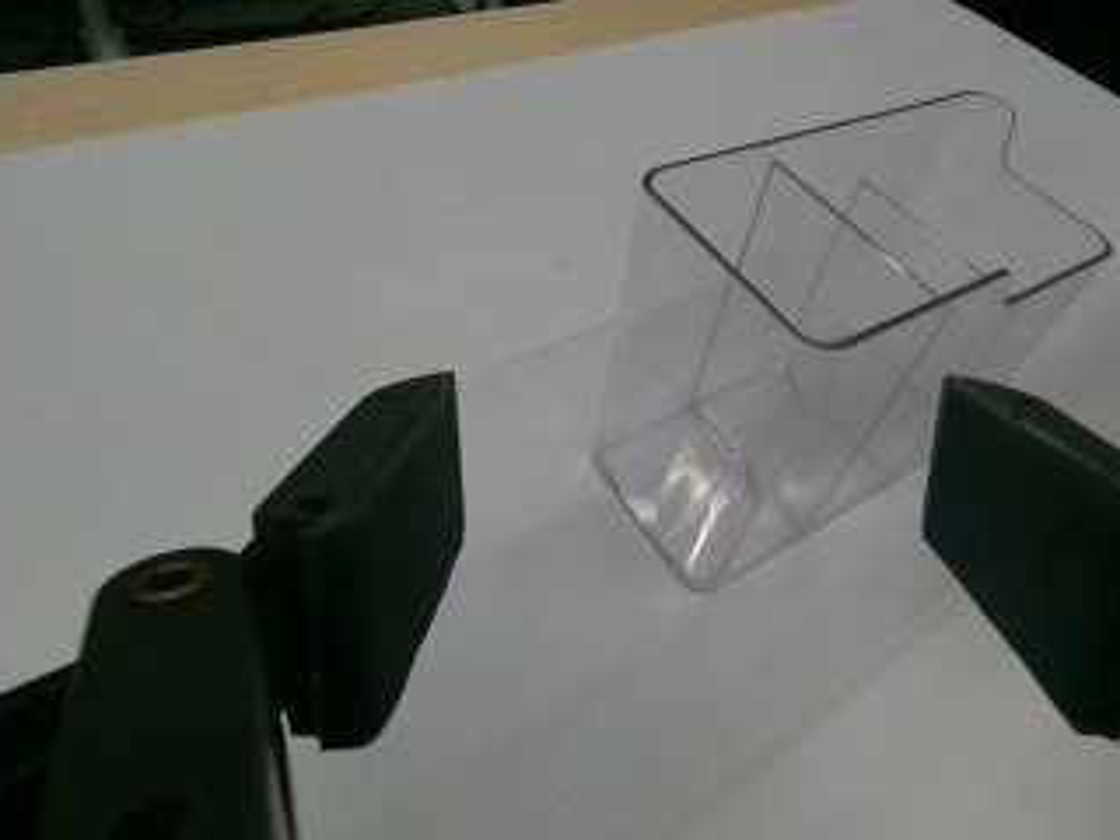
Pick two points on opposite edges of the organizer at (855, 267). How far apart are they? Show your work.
True span ~ 15.3 cm
Edge pixels: (593, 455), (1006, 162)
Apparent span = sqrt((1006 - 593)**2 + (455 - 162)**2) = 506 px
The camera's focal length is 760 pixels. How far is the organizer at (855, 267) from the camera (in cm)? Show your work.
Distance from the camera = focal length * true span / apparent span = 760 * 15.3 / 506 = 23.0 cm
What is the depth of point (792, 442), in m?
0.166
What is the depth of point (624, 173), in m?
0.344
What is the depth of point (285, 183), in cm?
30.1
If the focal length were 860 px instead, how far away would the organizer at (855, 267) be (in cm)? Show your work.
Distance from the camera = focal length * true span / apparent span = 860 * 15.3 / 506 = 26.0 cm
